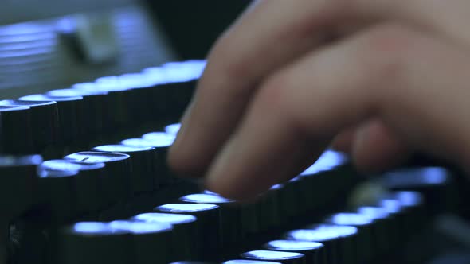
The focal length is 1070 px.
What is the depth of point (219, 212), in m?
0.23
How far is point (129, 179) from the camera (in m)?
0.23
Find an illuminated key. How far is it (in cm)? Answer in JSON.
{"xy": [111, 172], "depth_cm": 22.4}
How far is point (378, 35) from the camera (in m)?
0.20
